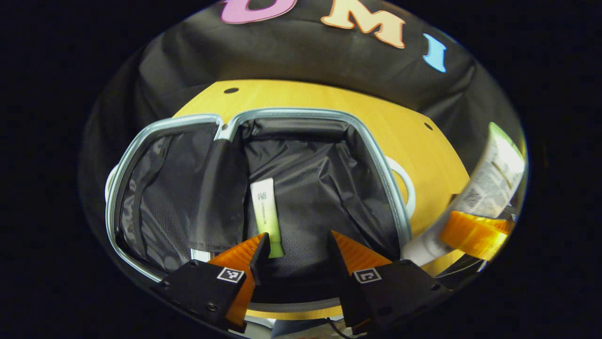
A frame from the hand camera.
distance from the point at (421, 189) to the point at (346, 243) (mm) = 294
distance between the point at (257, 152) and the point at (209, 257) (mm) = 206
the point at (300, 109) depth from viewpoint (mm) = 235
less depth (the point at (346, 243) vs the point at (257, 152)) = point at (346, 243)
